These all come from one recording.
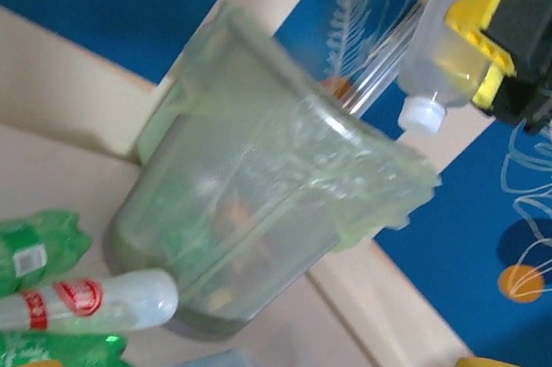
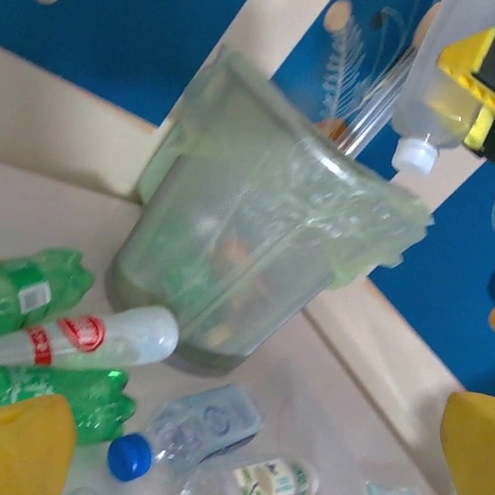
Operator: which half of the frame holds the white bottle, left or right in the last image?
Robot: left
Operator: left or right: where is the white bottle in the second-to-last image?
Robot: left
